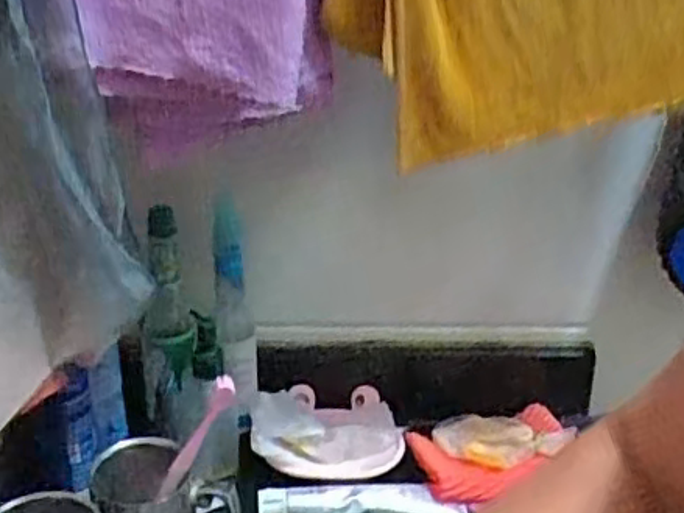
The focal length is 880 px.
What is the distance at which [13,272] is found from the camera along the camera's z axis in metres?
0.597

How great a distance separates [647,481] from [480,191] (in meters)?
0.447

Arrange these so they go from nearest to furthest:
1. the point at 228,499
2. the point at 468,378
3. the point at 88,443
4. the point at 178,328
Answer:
1. the point at 228,499
2. the point at 88,443
3. the point at 178,328
4. the point at 468,378

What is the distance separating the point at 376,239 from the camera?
0.827m

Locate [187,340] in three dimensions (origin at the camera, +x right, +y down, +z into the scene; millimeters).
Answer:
(-142, 77, 804)

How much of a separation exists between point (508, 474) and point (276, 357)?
0.246 meters

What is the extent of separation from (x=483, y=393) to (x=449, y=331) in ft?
0.262

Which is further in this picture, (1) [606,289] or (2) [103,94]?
(1) [606,289]

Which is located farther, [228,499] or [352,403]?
[352,403]

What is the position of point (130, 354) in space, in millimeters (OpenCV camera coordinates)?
(-197, 91, 812)

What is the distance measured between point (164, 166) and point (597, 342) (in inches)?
19.08

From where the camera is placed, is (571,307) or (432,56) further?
(571,307)

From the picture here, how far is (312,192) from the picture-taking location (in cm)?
74.7

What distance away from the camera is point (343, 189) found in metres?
0.762

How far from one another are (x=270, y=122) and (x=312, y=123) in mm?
41

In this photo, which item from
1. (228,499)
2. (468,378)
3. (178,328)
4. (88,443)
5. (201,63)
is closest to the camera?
(201,63)

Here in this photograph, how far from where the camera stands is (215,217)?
28.55 inches

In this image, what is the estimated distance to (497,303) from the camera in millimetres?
864

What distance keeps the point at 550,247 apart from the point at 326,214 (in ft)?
0.734

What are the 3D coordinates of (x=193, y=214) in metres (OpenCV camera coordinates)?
(-0.121, -0.034, 0.711)

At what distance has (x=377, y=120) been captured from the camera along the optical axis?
0.711m

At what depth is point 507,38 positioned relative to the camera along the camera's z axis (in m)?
0.603

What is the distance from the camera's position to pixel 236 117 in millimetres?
618
